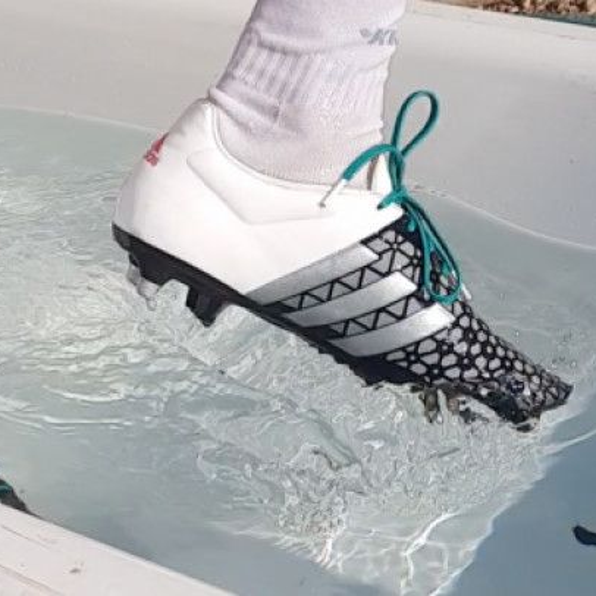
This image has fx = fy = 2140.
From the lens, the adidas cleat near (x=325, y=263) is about 1.31 m away.
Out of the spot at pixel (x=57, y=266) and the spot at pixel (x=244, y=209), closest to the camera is the spot at pixel (x=244, y=209).
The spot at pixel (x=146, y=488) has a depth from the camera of 1.41 m.
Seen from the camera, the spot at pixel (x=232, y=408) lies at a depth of 1.48 m.
